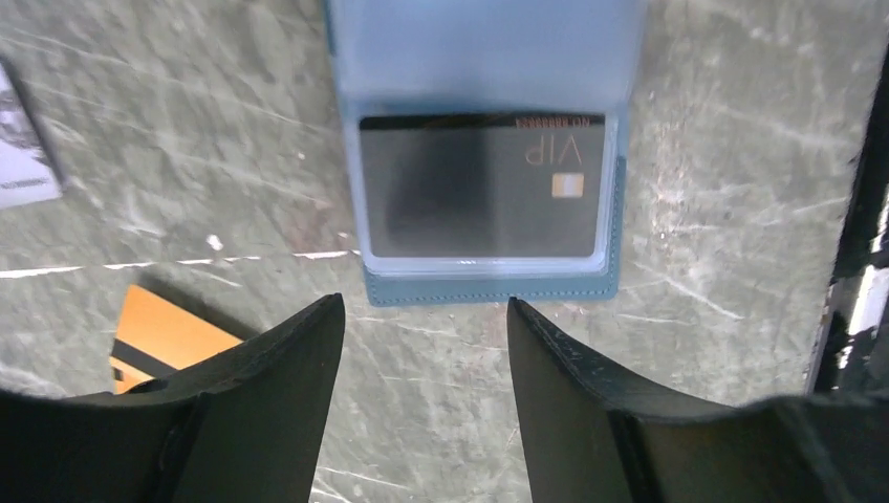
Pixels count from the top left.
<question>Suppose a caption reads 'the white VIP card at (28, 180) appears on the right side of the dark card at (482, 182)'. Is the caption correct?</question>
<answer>No.</answer>
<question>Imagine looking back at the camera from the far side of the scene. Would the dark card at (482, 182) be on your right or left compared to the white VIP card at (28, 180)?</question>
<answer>Left.</answer>
